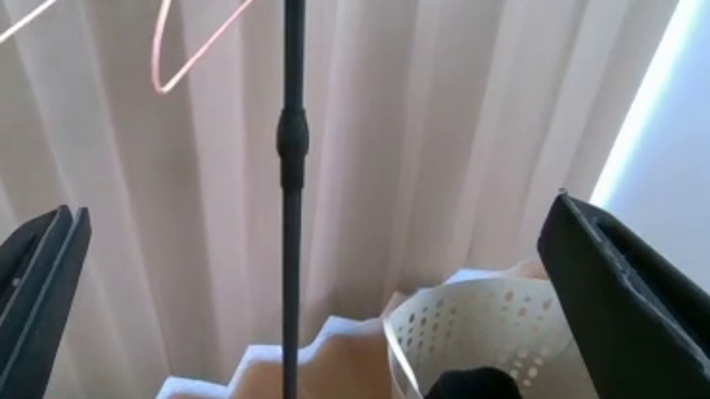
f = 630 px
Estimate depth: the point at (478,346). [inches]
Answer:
Approximately 51.1 in.
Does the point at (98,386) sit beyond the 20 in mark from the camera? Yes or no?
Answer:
Yes
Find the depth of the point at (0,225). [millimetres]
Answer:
Its depth is about 853 mm.
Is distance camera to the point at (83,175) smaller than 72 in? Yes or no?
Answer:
Yes
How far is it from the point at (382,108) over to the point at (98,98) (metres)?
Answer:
approx 0.488 m
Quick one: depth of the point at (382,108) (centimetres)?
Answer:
The depth is 112.6 cm.
